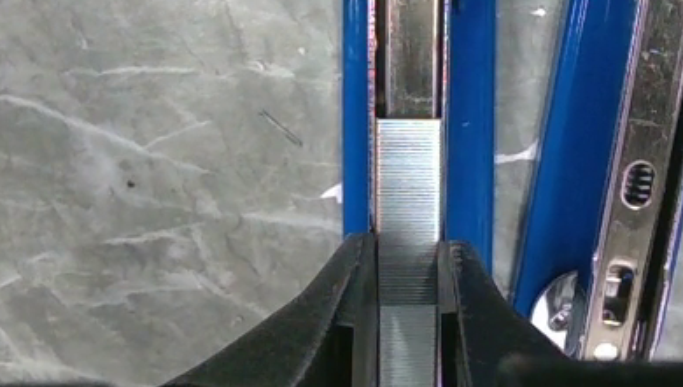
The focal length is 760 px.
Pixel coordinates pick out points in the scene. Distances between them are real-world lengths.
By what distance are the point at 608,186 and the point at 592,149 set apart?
12mm

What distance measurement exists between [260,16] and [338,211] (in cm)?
5.0

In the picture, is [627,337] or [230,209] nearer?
[627,337]

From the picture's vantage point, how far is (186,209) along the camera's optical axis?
195 millimetres

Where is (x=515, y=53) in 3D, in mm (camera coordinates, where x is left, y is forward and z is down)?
(-40, 168, -32)

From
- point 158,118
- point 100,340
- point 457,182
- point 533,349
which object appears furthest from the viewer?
point 100,340

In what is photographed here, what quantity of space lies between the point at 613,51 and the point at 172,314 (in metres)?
0.128

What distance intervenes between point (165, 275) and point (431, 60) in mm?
96

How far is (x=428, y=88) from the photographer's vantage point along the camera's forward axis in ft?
0.477

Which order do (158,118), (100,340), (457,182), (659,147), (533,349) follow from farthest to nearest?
(100,340) > (158,118) > (457,182) > (659,147) > (533,349)

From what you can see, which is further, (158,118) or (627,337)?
(158,118)

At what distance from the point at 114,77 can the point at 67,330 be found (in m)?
0.070

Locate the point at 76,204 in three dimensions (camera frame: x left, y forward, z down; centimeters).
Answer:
(6.5, 20.0, 0.2)

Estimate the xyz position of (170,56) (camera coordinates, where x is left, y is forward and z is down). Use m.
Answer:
(0.039, 0.183, -0.032)

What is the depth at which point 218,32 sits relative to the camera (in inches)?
7.07

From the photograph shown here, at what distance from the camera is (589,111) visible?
156 millimetres

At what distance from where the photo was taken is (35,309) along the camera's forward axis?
0.693ft

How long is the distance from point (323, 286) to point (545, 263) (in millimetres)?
75

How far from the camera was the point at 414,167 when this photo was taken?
146 mm

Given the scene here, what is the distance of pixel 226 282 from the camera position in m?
0.199

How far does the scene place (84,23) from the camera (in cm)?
18.5

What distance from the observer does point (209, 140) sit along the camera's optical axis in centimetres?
18.8

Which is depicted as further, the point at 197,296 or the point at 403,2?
the point at 197,296
